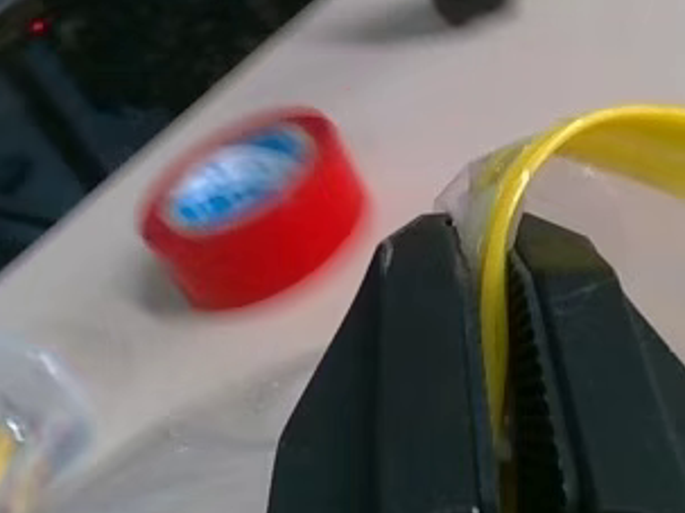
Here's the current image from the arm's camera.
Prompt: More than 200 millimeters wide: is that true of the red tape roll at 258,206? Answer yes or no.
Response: no

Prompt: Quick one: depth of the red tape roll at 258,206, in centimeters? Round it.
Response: 40

